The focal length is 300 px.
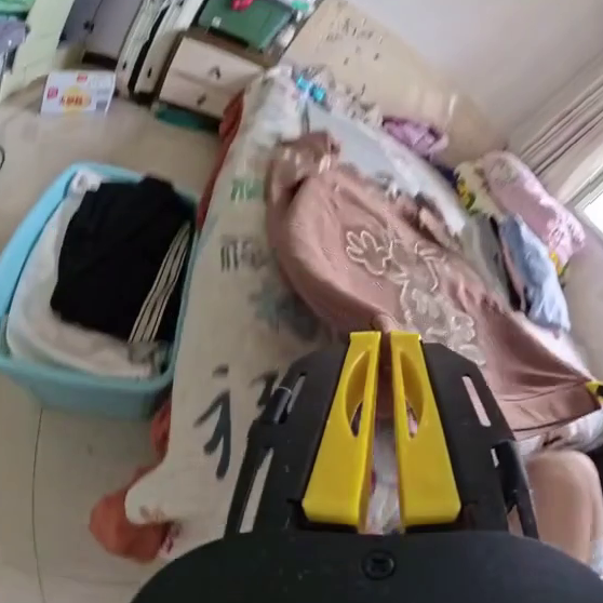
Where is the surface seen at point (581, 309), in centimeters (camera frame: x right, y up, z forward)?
(197.2, -1.9, 152.9)

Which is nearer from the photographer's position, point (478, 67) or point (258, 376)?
point (258, 376)

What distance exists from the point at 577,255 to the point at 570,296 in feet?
1.130

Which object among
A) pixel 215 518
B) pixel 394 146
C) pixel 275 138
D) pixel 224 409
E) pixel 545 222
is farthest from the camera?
pixel 394 146

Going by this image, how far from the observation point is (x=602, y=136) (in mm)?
1375

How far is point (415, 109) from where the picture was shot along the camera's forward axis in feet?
7.022

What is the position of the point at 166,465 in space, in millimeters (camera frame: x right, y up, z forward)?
(-145, -157, 271)

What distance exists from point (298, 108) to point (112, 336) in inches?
46.98

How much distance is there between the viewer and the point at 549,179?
71.33 inches

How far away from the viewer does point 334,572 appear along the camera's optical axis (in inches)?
1.61

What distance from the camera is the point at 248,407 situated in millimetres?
289

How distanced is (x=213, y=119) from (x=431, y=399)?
82.13 inches

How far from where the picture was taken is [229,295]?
39.8 centimetres

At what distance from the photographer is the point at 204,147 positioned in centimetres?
165.7

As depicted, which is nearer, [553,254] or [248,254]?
[248,254]

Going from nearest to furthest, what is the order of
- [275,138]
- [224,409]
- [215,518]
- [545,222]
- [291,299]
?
1. [215,518]
2. [224,409]
3. [291,299]
4. [275,138]
5. [545,222]

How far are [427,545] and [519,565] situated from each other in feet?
0.060

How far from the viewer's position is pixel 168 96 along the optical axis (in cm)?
155.7

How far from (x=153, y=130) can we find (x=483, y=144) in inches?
108.51

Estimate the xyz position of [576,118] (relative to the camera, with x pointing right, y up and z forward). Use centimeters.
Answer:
(218.9, 169.3, 158.8)

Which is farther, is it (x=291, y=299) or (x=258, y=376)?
(x=291, y=299)

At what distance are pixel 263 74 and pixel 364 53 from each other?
92.3 cm

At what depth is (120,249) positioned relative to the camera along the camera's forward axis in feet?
1.945
